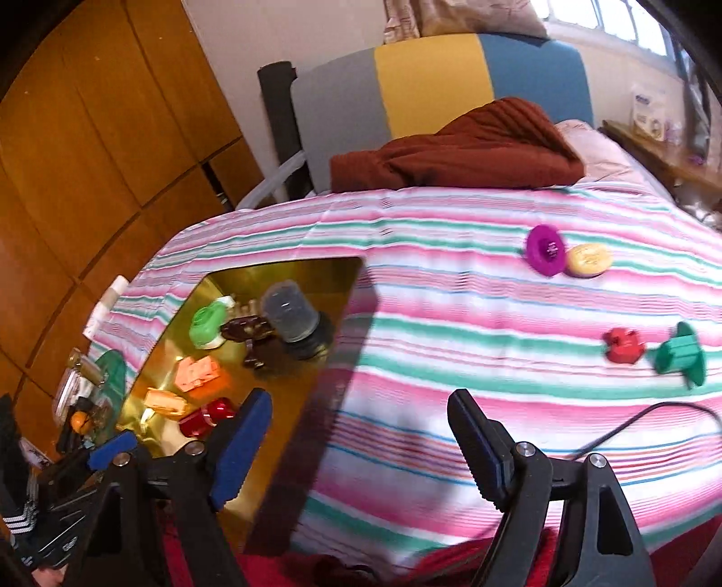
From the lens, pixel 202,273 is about 0.50 m away.
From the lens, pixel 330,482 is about 0.18 m away.
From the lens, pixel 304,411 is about 0.17 m away.
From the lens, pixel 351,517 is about 0.16 m away.
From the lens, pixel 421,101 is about 0.70 m away.
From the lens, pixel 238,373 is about 0.29 m away.
